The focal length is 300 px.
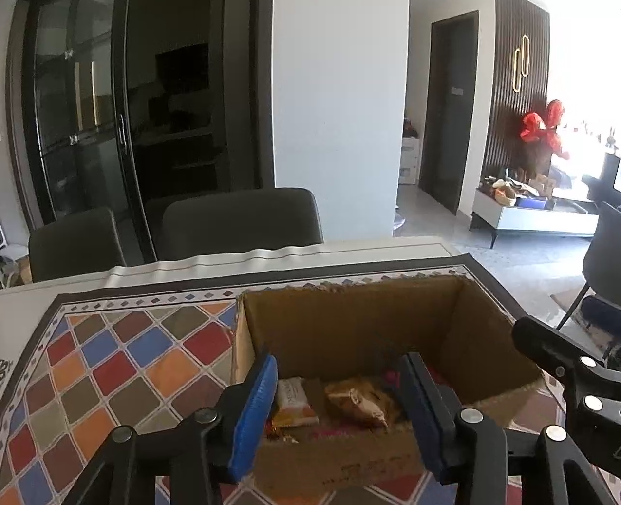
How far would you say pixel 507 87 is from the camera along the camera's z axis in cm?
178.8

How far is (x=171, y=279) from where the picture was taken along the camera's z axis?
1.853ft

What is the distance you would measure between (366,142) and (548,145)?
1886 mm

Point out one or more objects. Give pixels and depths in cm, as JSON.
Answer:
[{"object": "patterned tablecloth", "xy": [113, 390], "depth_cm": 32.5}, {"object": "open cardboard box", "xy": [390, 321], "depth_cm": 29.7}]

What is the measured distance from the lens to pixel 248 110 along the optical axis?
4.217 ft

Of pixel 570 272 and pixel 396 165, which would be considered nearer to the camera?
pixel 396 165

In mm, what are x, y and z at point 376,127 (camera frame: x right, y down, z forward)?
(288, -577, 1270)

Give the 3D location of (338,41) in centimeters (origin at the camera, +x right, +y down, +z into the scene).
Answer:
(9.3, -90.9, 104.8)

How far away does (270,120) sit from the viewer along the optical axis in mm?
1192

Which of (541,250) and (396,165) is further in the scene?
(541,250)

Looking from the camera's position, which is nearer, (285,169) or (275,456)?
(275,456)

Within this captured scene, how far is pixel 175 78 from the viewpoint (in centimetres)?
267.6

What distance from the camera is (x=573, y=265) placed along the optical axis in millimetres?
1894

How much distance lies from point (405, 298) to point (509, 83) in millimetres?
2561

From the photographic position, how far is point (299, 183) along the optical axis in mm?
1354

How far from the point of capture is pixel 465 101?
93.82 inches

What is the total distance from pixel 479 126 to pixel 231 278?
8.212 feet

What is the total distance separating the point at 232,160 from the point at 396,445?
150.9 centimetres
